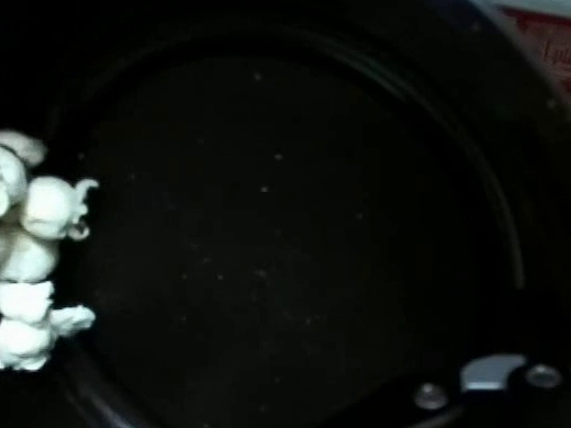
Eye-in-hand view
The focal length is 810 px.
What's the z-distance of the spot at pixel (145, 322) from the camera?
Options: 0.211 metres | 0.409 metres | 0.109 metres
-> 0.211 metres
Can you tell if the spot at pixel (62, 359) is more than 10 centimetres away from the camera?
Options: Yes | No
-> Yes
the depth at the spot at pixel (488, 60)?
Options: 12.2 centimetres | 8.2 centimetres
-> 12.2 centimetres
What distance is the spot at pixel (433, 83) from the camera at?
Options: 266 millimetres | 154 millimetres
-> 154 millimetres
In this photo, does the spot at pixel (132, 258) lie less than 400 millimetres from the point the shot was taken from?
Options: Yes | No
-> Yes
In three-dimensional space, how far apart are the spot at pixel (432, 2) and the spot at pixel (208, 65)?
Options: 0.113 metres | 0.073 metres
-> 0.073 metres
